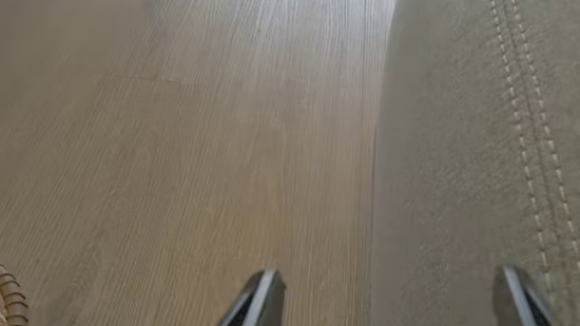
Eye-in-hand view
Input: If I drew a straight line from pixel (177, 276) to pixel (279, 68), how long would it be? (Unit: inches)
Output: roughly 12.4in
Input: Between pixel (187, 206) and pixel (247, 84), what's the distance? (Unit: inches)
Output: roughly 7.7in
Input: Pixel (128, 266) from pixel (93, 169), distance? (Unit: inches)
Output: roughly 5.2in
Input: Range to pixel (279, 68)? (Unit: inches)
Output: roughly 27.7in
